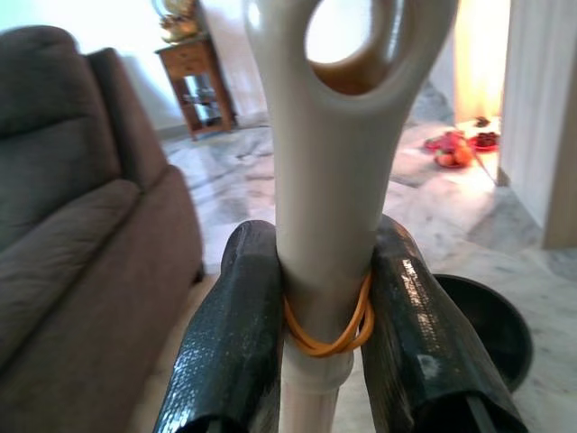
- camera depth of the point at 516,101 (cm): 116.7
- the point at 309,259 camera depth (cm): 7.1
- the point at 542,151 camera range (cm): 102.5
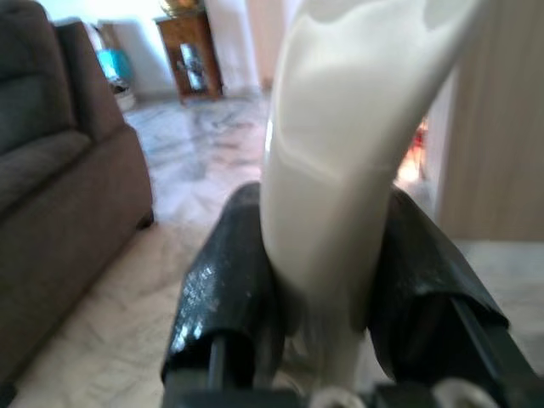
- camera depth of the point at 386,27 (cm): 7.1
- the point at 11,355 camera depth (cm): 90.2
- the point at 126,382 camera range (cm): 92.6
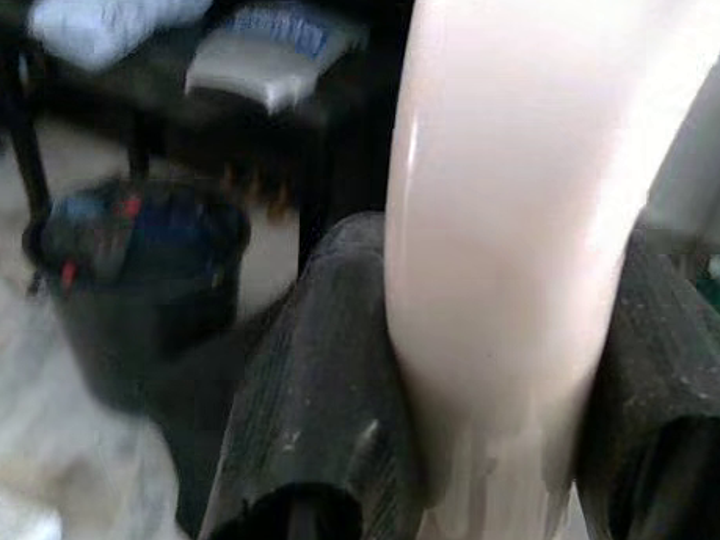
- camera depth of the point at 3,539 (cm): 76.1
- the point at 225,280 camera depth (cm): 85.1
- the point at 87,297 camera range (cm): 80.2
